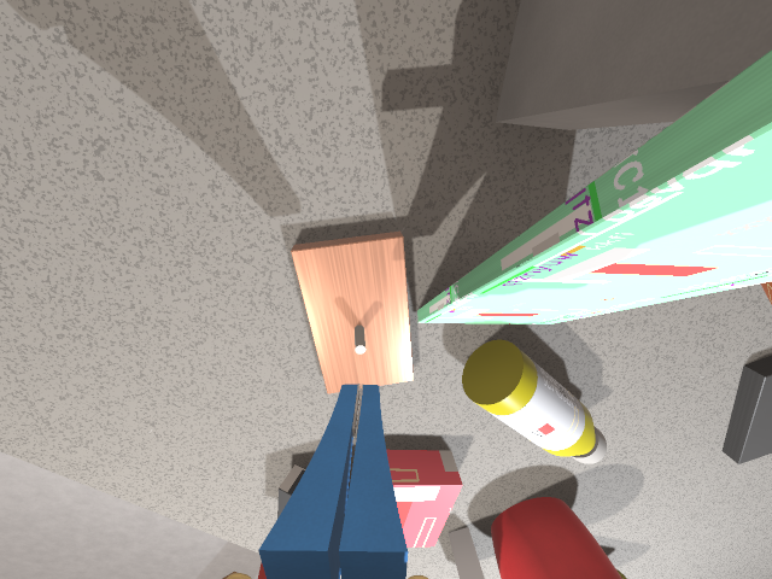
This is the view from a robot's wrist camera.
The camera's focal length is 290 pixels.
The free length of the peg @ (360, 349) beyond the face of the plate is 20 mm.
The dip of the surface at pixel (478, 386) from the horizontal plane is 90°.
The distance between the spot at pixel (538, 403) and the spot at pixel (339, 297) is 132 mm.
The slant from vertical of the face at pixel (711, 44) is 0°.
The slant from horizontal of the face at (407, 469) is 90°.
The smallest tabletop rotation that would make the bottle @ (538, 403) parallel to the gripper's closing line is 41°.
